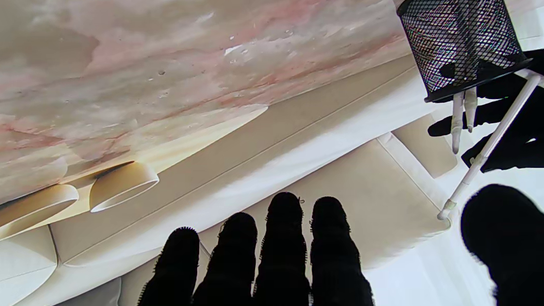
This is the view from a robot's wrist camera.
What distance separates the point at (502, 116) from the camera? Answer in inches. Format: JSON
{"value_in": 11.5}

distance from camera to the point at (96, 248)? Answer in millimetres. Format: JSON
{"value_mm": 501}

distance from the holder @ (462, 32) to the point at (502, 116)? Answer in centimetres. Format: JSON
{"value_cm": 11.1}

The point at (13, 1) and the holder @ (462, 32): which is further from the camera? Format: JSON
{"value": "holder @ (462, 32)"}

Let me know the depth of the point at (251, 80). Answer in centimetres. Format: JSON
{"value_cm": 33.5}

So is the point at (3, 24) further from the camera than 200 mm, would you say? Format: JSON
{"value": false}

